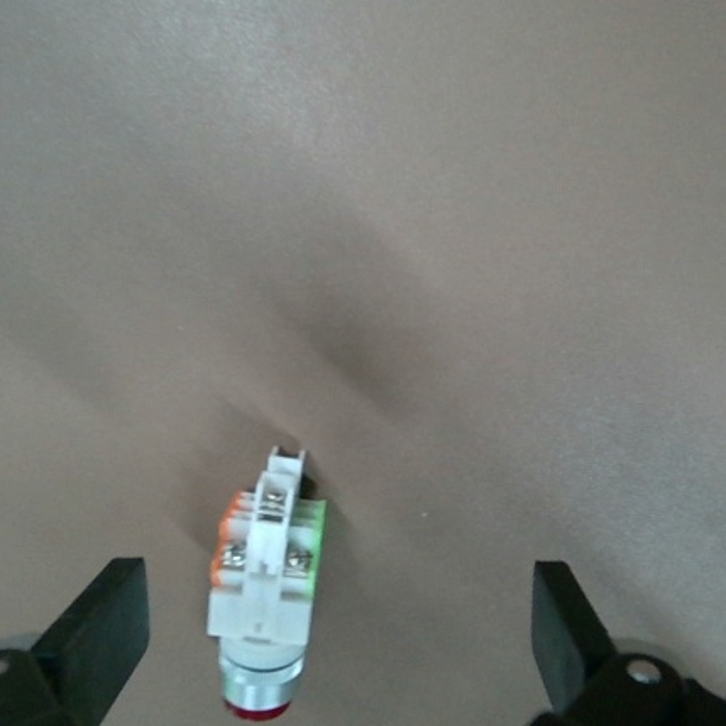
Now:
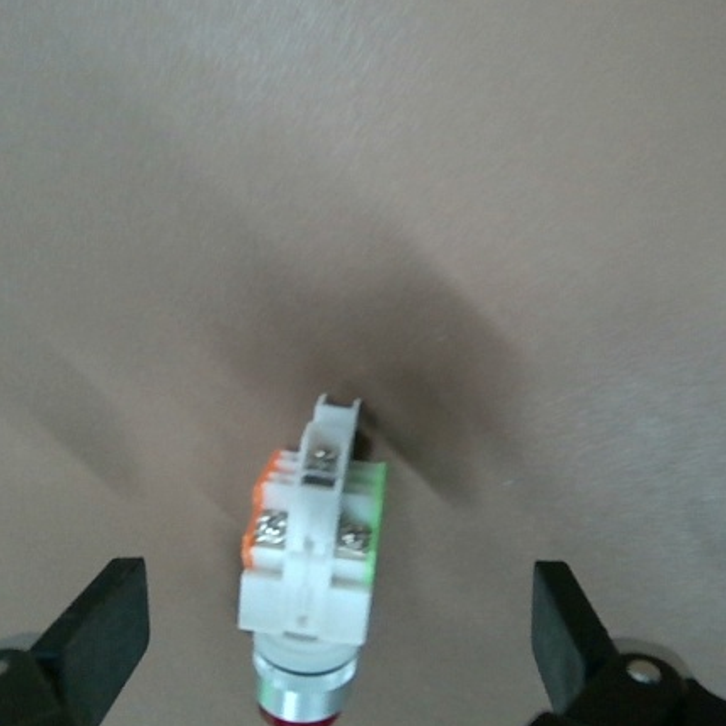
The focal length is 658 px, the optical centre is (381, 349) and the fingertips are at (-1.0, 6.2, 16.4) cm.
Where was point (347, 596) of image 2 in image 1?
[294, 607]
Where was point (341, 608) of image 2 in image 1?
[289, 616]
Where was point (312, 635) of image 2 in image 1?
[266, 638]
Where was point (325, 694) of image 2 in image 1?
[278, 686]
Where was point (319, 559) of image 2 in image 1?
[271, 578]
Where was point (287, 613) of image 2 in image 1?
[246, 621]
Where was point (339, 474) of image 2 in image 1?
[286, 512]
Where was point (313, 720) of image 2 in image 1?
[269, 708]
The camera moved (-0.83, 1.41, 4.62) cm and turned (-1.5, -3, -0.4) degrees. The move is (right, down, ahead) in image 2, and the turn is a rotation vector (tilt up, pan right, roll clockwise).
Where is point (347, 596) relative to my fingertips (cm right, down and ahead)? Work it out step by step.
Match in image 1: (294, 607)
Lens distortion: small
Without the rotation = (294, 607) rotated by (1.5, 3, 0.4) degrees = (328, 585)
Disparity in x = 328 - 347 = -19 px
Pixels from centre = 328 - 381 = -53 px
Depth = (focal length · move right - pixels from centre · move ahead) / disparity = (658 · (-0.83) - (-53) · 4.62) / (-19) = (-546.14 - (-244.86)) / (-19) = -301.28 / (-19) = 15.9 cm
Right of the camera = (x - centre x) · depth / focal length = (347 - 381) · 15.9 / 658 = -0.8 cm
Down from the camera = (y - centre y) · depth / focal length = (596 - 349) · 15.9 / 658 = 6.0 cm
Offset = (right, down, depth) - fingertips = (-0.8, 6.0, 15.9) - (-1.0, 6.2, 16.4) = (0.2, -0.2, -0.5) cm
Between the fingers? yes
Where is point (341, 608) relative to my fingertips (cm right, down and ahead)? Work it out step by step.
Match in image 1: (289, 616)
Lens distortion: small
Without the rotation = (289, 616) rotated by (1.5, 3, 0.4) degrees = (323, 594)
Disparity in x = 323 - 341 = -18 px
Pixels from centre = 323 - 381 = -58 px
Depth = (focal length · move right - pixels from centre · move ahead) / disparity = (658 · (-0.83) - (-58) · 4.62) / (-18) = (-546.14 - (-267.96)) / (-18) = -278.18 / (-18) = 15.5 cm
Right of the camera = (x - centre x) · depth / focal length = (341 - 381) · 15.5 / 658 = -0.9 cm
Down from the camera = (y - centre y) · depth / focal length = (608 - 349) · 15.5 / 658 = 6.1 cm
Offset = (right, down, depth) - fingertips = (-0.9, 6.1, 15.5) - (-1.0, 6.2, 16.4) = (0.1, -0.1, -0.9) cm
Between the fingers? yes
